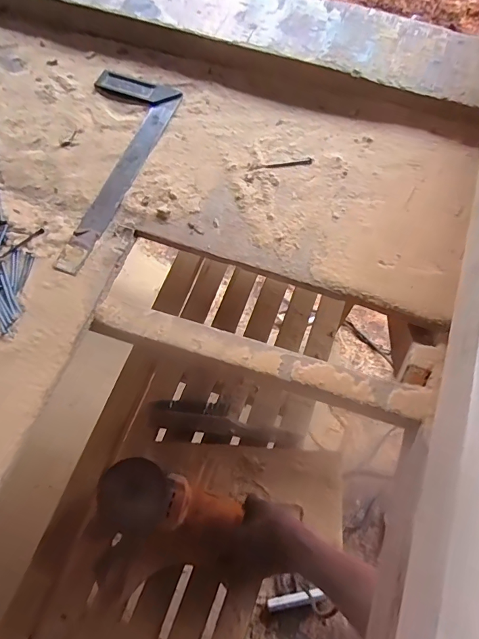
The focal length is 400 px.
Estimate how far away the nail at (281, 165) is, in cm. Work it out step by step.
Edge pixels: (249, 171), (313, 161)
Actual size ≈ 6.9 cm
Apparent size = √((313 - 249)² + (171 - 161)²) = 65 px
Distance from the camera = focal length × actual size / apparent size = 400 × 6.9 / 65 = 42.5 cm
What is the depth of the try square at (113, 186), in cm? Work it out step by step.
Edge pixels: (127, 76), (75, 274)
Actual size ≈ 22.1 cm
Apparent size = √((127 - 75)² + (274 - 76)²) = 205 px
Distance from the camera = focal length × actual size / apparent size = 400 × 22.1 / 205 = 43.1 cm
